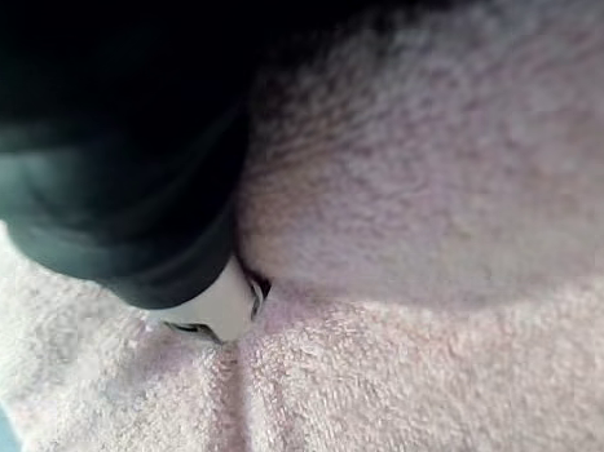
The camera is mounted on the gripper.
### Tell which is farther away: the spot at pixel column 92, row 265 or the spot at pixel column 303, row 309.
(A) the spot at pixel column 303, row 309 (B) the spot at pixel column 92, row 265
(A)

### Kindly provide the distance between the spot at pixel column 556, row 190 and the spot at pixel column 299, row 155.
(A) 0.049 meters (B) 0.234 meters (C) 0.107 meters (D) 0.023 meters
(A)

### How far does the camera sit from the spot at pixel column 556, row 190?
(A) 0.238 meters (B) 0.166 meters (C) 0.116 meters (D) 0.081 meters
(D)

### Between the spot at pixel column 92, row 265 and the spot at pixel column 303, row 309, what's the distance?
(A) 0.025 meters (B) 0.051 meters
(B)

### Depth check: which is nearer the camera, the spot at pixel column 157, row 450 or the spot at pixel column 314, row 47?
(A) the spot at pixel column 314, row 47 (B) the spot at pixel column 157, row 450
(A)

